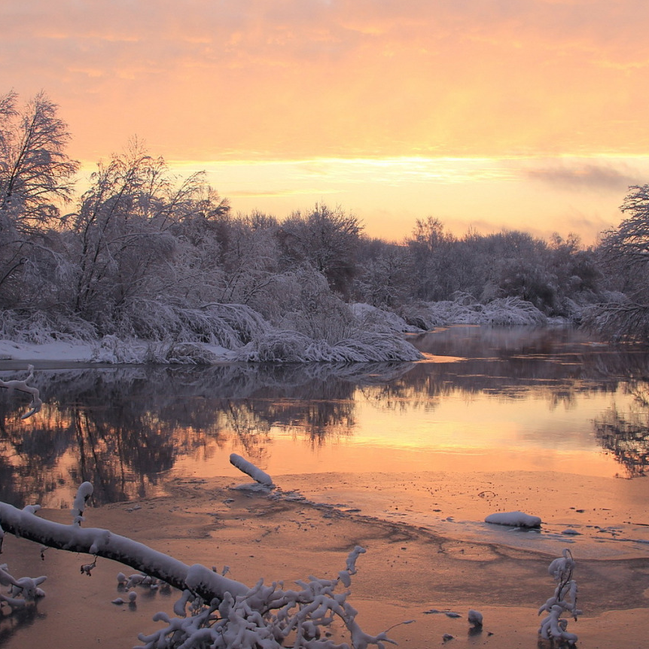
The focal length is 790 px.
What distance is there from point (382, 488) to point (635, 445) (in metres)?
5.01

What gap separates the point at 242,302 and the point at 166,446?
2005 centimetres

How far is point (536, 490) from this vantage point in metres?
8.60

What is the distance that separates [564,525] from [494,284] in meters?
73.4

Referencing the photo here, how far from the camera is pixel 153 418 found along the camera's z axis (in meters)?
13.2

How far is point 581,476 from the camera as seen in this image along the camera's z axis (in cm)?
941

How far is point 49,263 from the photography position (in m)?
25.9

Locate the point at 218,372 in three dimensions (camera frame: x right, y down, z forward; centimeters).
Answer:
(-300, 136, 2223)

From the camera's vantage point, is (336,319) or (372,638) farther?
(336,319)

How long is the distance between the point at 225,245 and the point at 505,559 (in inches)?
1454

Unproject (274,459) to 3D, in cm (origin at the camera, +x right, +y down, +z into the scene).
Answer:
(-64, 173, 1003)

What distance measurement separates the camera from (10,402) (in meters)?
14.9

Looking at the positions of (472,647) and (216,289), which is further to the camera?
(216,289)

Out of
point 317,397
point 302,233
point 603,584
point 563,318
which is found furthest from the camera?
point 563,318

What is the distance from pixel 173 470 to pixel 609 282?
74028mm

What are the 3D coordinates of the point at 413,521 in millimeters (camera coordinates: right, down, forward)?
(815, 1801, 7196)

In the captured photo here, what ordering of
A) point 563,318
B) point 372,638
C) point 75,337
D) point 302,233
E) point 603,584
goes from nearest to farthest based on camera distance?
point 372,638
point 603,584
point 75,337
point 302,233
point 563,318

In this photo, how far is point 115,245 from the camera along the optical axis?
90.0 ft

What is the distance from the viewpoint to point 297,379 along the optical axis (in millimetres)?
20709

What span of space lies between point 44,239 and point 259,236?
34.7 feet

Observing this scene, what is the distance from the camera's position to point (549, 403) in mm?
16058

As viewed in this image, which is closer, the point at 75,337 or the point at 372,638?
the point at 372,638

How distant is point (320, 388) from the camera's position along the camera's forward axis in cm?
1875
